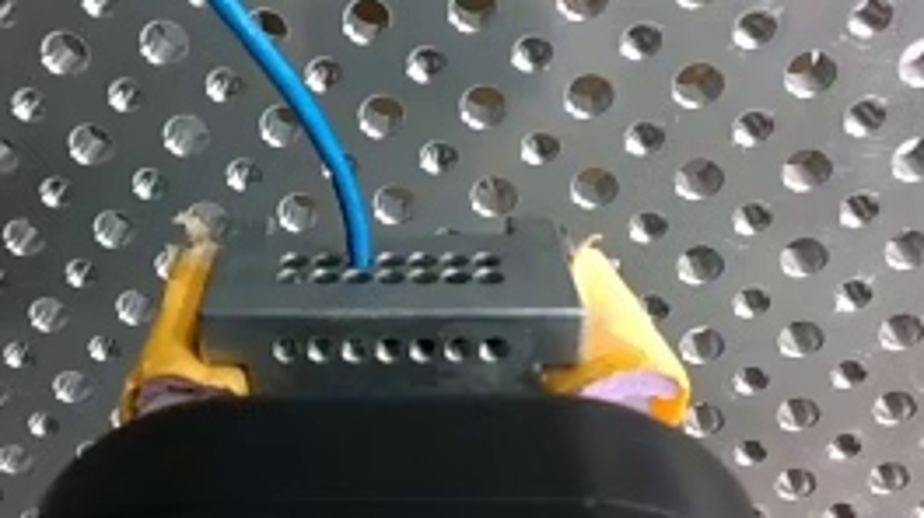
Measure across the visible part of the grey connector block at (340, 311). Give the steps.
Actual size ~ 4.0 cm
Endpoints: (203, 316), (578, 305)
Apparent size = sqrt((578 - 203)**2 + (316 - 305)**2) = 375 px
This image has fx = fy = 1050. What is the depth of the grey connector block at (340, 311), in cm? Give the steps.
Distance from the camera = focal length * actual size / apparent size = 1050 * 4.0 / 375 = 11.2 cm
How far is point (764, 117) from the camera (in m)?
0.20
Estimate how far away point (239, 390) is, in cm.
11.4
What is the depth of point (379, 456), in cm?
7.9
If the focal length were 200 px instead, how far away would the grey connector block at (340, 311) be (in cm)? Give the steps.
Distance from the camera = focal length * actual size / apparent size = 200 * 4.0 / 375 = 2.1 cm
